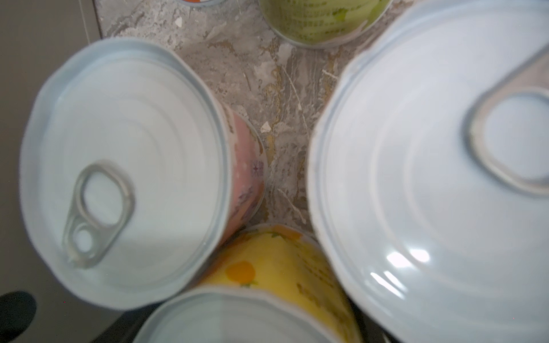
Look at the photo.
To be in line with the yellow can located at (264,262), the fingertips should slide 0.2 centimeters to the right.
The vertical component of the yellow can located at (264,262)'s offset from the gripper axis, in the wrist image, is 3.1 centimeters up.
